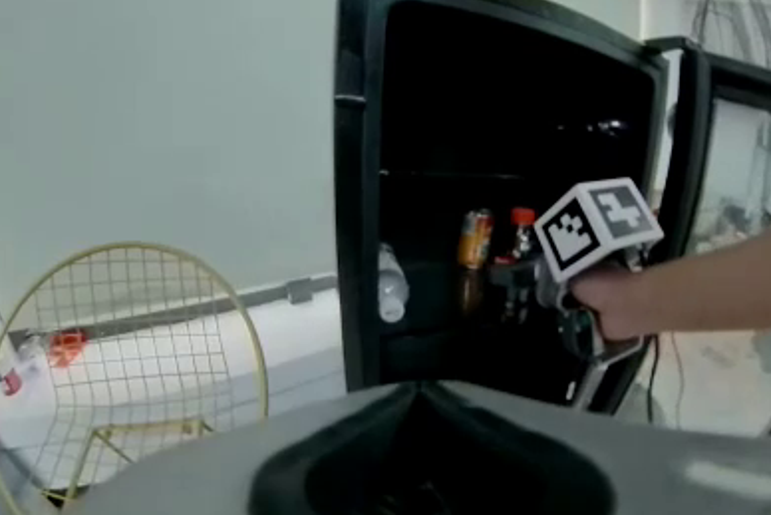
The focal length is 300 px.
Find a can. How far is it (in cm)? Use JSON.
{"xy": [477, 227], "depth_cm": 55.8}
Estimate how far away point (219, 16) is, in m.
0.551
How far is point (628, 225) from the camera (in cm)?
21.6
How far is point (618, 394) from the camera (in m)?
0.357
